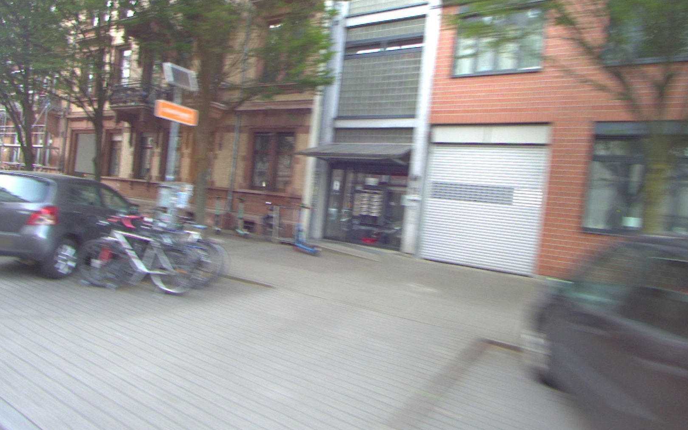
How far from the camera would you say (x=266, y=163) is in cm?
1853

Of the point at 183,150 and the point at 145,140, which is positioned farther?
the point at 145,140

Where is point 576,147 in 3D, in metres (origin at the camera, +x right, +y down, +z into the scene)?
(5.58, -1.55, 10.12)

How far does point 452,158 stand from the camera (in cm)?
1186

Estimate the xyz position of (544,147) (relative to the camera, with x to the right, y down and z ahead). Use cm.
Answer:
(506, -165, 1066)

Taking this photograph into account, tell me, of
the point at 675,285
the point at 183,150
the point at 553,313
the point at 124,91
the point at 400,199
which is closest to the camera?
the point at 675,285

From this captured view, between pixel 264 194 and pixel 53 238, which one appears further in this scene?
pixel 264 194

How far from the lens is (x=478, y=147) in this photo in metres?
11.5

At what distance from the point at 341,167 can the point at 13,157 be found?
2423 cm

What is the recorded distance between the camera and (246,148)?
619 inches

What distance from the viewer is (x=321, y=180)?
1392 centimetres

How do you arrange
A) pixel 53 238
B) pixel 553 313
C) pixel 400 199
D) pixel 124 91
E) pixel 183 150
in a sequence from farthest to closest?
pixel 124 91, pixel 183 150, pixel 400 199, pixel 53 238, pixel 553 313

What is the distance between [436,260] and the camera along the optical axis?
39.1ft

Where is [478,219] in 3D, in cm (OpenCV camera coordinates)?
(364, 12, 1137)

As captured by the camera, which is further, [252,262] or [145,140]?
[145,140]

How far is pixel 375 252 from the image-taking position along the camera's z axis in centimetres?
1221

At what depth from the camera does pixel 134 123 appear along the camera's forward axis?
19231mm

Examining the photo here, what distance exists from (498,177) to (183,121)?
25.7 ft

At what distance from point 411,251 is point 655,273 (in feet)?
31.3

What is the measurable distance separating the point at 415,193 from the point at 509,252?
9.80 feet

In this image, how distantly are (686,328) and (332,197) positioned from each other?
1277cm

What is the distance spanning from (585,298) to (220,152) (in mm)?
14737

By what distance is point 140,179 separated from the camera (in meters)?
18.9
